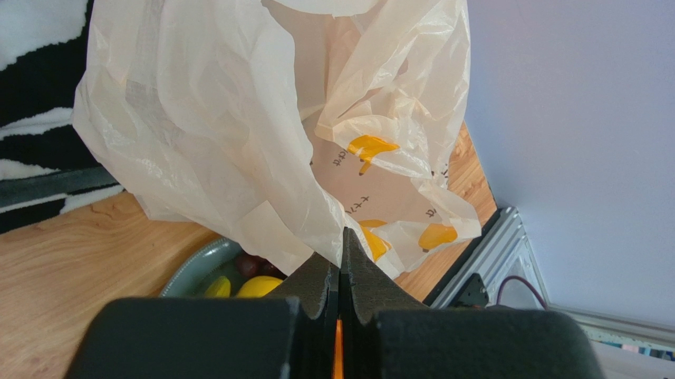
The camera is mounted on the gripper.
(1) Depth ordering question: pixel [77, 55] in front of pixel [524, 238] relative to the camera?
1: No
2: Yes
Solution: 2
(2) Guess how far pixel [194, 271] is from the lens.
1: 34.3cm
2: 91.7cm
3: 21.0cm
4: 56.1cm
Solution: 1
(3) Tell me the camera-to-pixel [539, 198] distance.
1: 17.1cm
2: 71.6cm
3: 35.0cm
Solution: 2
